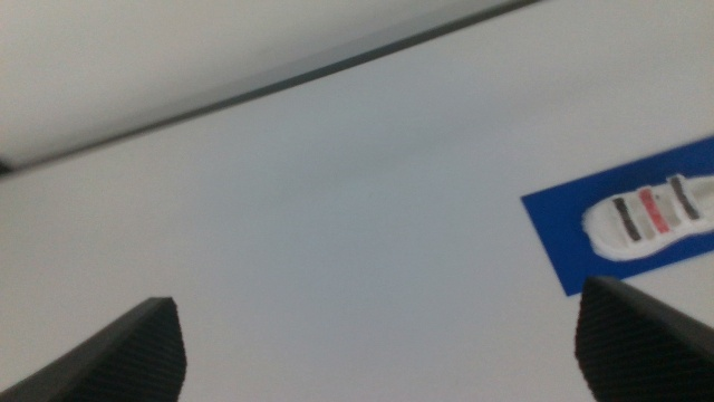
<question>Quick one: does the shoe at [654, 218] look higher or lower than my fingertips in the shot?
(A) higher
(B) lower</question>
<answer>A</answer>
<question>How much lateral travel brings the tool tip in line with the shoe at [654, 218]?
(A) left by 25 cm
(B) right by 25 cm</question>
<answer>B</answer>
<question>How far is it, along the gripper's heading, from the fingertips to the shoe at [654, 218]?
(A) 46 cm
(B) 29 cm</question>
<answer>B</answer>
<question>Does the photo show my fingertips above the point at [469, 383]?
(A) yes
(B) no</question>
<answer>A</answer>
